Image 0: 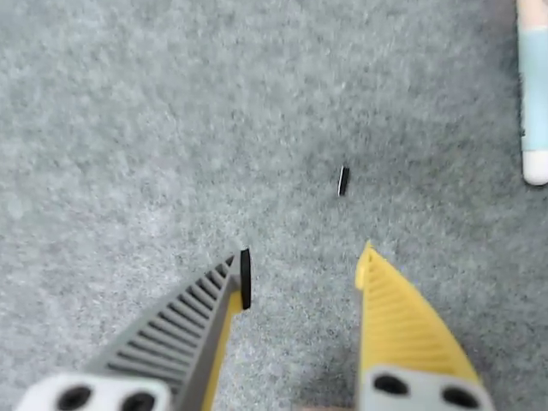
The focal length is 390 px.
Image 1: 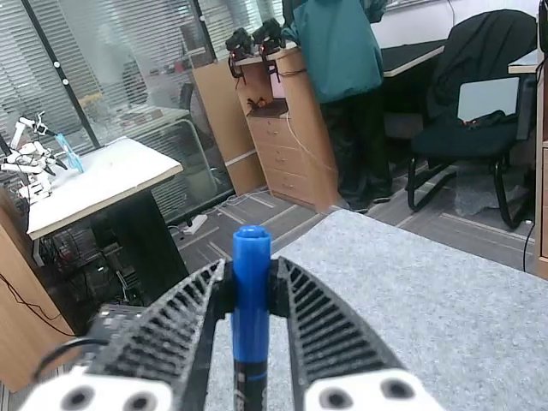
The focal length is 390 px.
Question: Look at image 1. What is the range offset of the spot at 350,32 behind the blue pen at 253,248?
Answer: approximately 1396 millimeters

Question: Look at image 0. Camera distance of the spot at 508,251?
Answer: approximately 188 millimeters

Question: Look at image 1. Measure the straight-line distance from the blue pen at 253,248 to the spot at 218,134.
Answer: approximately 2356 millimeters

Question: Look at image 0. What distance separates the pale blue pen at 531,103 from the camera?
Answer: approximately 168 millimeters

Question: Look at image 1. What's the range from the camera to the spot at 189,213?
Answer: approximately 2503 millimeters

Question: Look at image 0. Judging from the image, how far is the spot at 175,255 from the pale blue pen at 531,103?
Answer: approximately 176 millimeters

